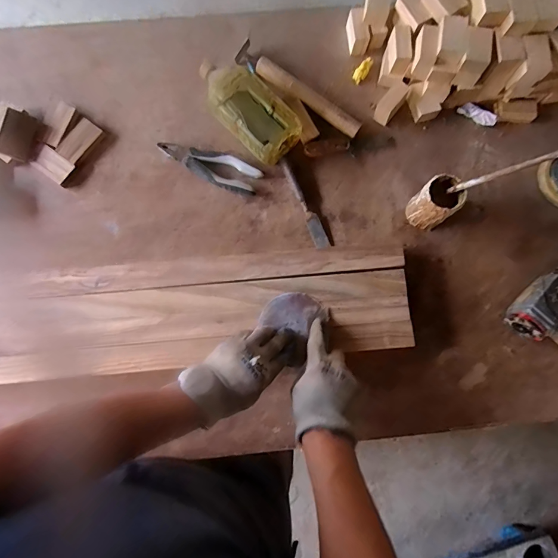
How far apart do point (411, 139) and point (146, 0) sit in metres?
1.68

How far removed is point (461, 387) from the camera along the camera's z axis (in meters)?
0.58

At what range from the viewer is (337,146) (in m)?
0.64

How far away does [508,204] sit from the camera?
0.63 metres

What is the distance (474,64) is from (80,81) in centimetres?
71.3

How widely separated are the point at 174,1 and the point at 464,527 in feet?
8.28

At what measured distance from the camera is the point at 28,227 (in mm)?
637

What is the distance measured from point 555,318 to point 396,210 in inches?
12.06

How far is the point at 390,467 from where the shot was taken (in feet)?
4.09

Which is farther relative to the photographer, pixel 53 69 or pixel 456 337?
pixel 53 69

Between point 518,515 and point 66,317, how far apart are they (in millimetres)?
1528

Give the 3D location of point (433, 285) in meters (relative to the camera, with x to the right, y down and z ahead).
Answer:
(0.273, 0.011, 0.611)

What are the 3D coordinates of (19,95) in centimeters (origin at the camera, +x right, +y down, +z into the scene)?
(-51.5, -36.3, 68.8)

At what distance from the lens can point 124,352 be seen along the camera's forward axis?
0.56 m

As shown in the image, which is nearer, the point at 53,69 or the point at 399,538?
the point at 53,69

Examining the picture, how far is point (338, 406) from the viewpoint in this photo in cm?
44.8

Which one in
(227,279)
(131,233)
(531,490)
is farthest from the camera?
(531,490)

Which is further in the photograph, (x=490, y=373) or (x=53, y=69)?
(x=53, y=69)

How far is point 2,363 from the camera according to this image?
551 millimetres

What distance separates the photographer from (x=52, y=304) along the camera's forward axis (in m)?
0.57

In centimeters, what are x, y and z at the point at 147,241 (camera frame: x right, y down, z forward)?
(-23.9, -6.8, 63.2)

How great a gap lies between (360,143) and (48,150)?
57.0 cm

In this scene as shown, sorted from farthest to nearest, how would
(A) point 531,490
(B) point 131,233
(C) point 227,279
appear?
1. (A) point 531,490
2. (B) point 131,233
3. (C) point 227,279
